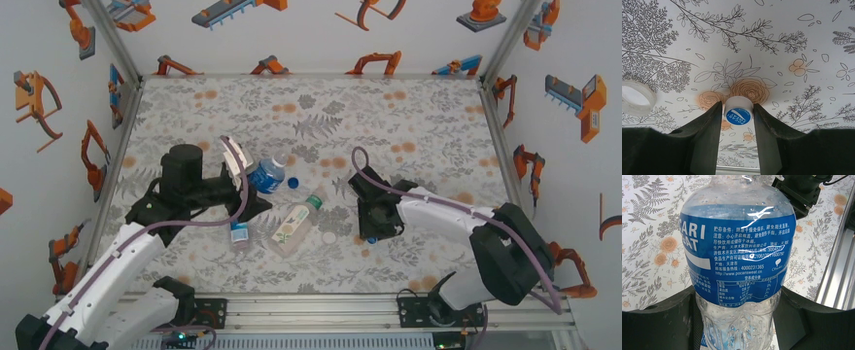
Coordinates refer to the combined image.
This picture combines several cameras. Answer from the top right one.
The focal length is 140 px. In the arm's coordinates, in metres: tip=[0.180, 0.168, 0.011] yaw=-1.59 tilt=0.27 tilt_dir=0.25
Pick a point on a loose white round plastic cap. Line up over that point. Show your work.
Loose white round plastic cap: at (634, 97)
Spot straight below the gripper: (737, 105)
Offset right in the image ≈ -0.109 m
Offset up in the image ≈ 0.005 m
Image right, in the arm's axes = (cos(yaw), sin(yaw)) = (cos(-1.59), sin(-1.59)) = (-0.019, -1.000)
Image up, in the arm's axes = (-sin(yaw), cos(yaw)) = (1.000, -0.019)
Move = offset right × image right + offset up × image up = -0.109 × (-0.019, -1.000) + 0.005 × (1.000, -0.019) = (0.007, 0.109) m
Goal = tip + move = (0.180, 0.168) + (0.007, 0.109) = (0.187, 0.277) m
Distance to move = √(0.007² + 0.109²) = 0.109 m
Already lined up (within 0.02 m)? 0.109 ≥ 0.02, so no
